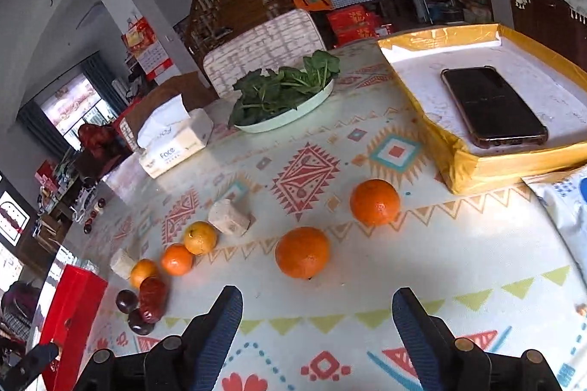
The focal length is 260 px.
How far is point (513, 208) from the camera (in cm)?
15.0
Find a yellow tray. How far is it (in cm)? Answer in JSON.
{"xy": [534, 156], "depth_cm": 12.6}
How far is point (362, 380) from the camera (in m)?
0.129
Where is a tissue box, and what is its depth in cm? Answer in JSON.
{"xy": [174, 143], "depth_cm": 40.4}
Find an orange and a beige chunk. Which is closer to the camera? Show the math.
Orange: pixel (302, 251), depth: about 16.8 cm
Beige chunk: pixel (229, 218), depth: about 22.5 cm
Compare the depths: 16.8 < 22.5
Answer: orange
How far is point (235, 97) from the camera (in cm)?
56.6
